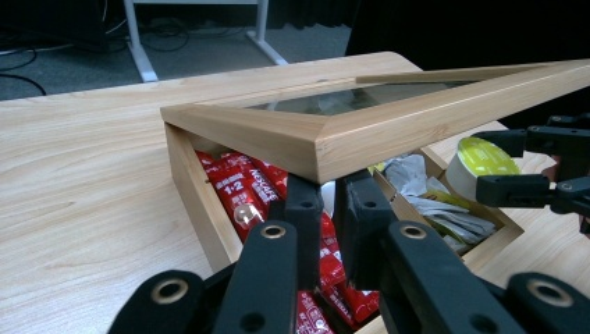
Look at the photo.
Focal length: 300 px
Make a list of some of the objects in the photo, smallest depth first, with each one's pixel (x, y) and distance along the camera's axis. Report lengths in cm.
- red snack packet: [362, 305], 18.8 cm
- red snack packet: [331, 272], 19.1 cm
- red snack packet: [333, 295], 19.4 cm
- red snack packet: [331, 242], 20.7 cm
- red snack packet: [233, 185], 22.2 cm
- red snack packet: [265, 191], 23.0 cm
- red snack packet: [278, 177], 23.5 cm
- red snack packet: [208, 162], 25.0 cm
- white metal stand: [142, 63], 150.2 cm

